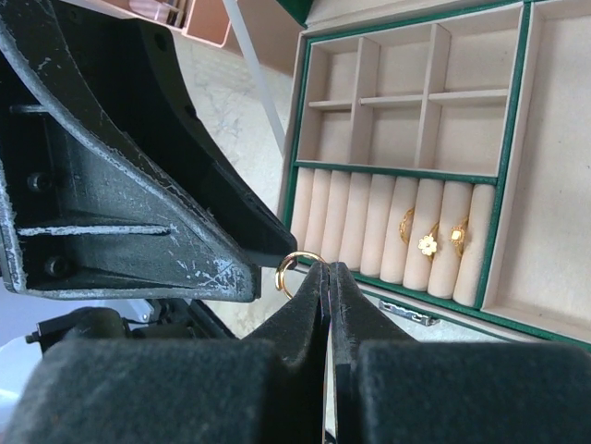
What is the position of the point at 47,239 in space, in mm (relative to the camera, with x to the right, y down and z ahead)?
(-86, 6, 147)

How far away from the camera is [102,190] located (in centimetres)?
14.4

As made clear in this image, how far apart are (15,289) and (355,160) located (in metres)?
0.184

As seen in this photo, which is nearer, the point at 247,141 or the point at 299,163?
the point at 299,163

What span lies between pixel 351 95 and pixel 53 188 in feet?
0.628

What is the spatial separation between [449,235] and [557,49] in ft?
0.332

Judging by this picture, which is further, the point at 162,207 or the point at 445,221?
the point at 445,221

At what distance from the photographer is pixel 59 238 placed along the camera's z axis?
150 millimetres

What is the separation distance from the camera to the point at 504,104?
0.195m

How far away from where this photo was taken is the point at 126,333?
405 mm

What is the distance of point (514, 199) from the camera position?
0.189m

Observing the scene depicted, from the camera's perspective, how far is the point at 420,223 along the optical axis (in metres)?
0.216

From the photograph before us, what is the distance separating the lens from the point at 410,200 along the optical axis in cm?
22.2

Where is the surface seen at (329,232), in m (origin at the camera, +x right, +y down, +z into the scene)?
(0.023, 0.007, 0.264)

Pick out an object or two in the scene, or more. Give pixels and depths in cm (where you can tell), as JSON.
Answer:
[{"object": "open green box", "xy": [507, 177], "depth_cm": 18.1}, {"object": "thin gold ring", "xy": [297, 274]}]

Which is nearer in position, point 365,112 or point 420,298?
point 420,298

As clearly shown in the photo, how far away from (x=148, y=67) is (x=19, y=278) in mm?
89

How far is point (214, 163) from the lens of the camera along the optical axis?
16.1cm
